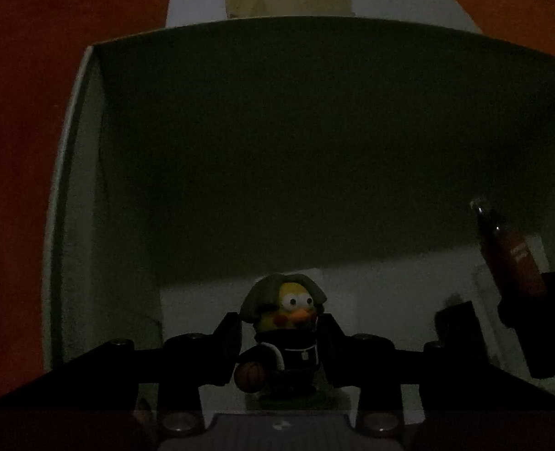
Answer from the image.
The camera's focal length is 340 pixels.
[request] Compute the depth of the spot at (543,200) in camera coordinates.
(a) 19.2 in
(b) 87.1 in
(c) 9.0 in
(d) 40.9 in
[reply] c
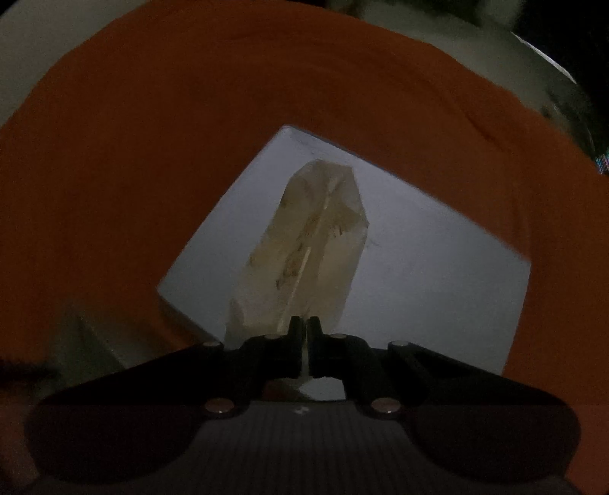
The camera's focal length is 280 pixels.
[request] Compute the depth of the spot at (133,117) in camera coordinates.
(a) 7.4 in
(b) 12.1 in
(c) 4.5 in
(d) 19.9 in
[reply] b
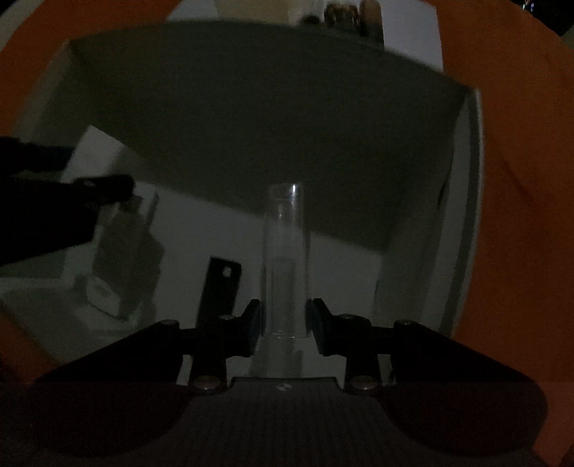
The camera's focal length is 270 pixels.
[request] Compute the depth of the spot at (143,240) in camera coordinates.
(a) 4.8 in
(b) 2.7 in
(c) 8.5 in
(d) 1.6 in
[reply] c
